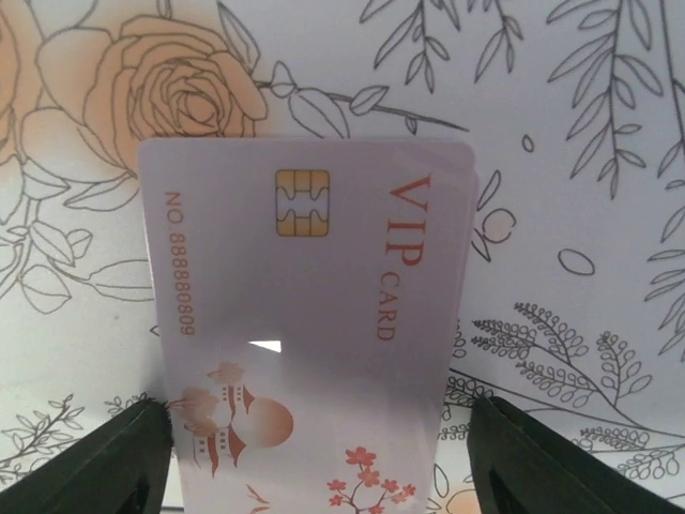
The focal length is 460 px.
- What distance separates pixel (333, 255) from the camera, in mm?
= 81
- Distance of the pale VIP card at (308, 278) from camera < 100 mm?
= yes
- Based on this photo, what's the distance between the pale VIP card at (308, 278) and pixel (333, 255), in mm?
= 6
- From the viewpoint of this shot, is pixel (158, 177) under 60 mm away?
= no
